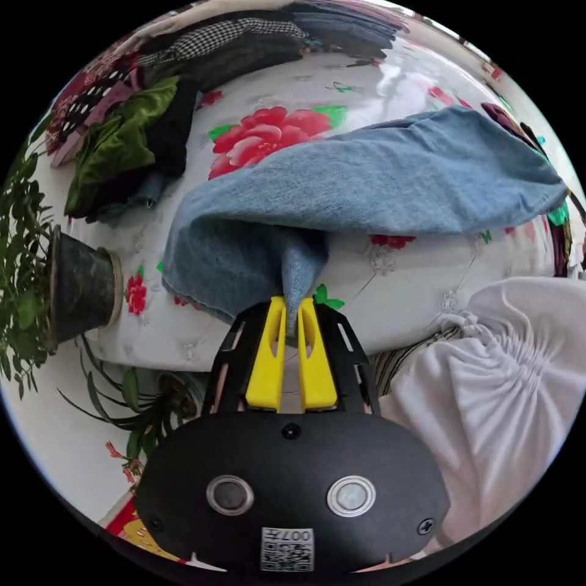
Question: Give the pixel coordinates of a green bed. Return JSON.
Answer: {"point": null}

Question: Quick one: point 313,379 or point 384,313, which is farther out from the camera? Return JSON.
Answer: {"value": "point 384,313"}

